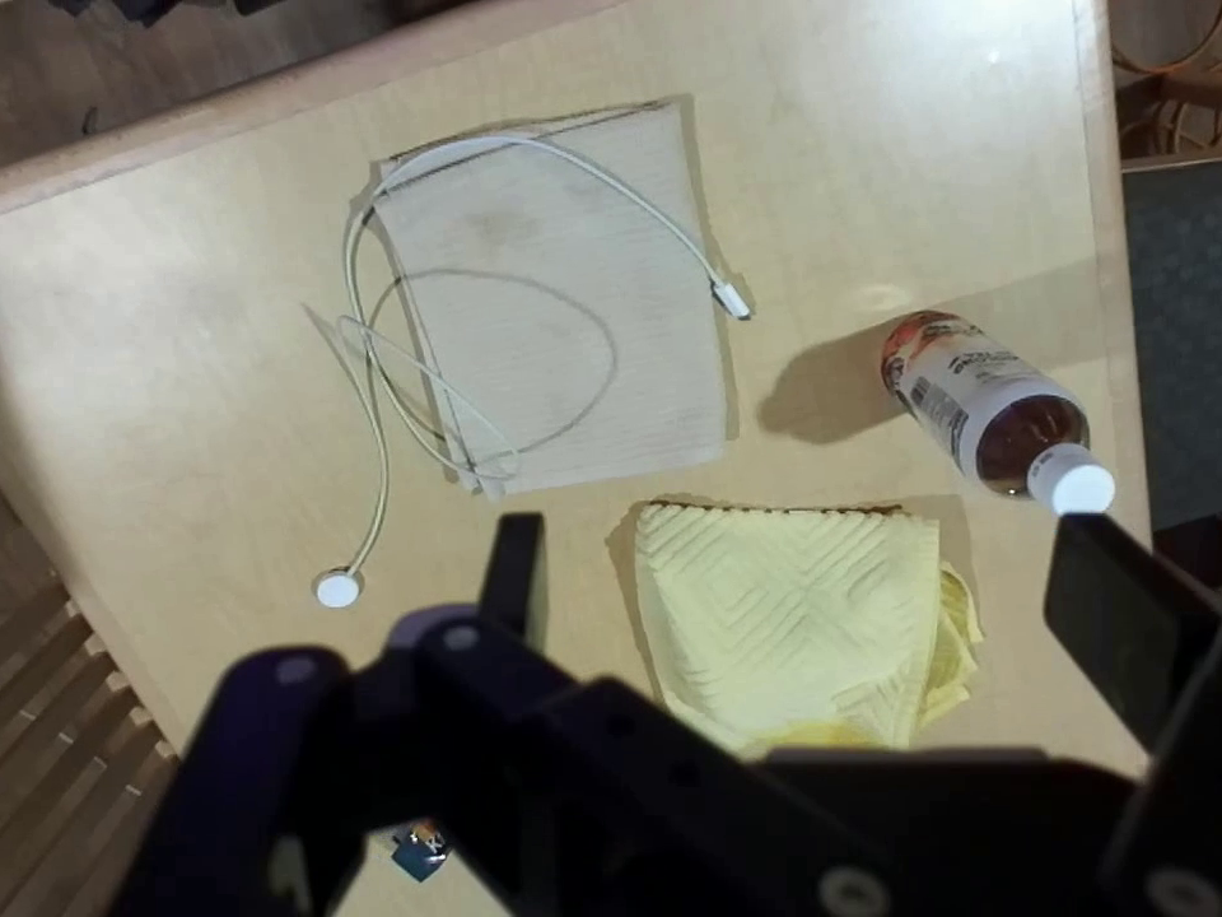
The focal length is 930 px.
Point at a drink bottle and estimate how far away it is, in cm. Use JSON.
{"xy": [974, 395], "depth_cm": 48.8}
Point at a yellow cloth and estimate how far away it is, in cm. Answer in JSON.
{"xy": [789, 611], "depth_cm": 63.5}
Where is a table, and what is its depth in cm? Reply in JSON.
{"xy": [192, 383], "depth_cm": 60.1}
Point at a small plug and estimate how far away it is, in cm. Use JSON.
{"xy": [732, 299], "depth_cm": 58.1}
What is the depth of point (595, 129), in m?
0.537
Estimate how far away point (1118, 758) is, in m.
0.758
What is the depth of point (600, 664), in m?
0.689
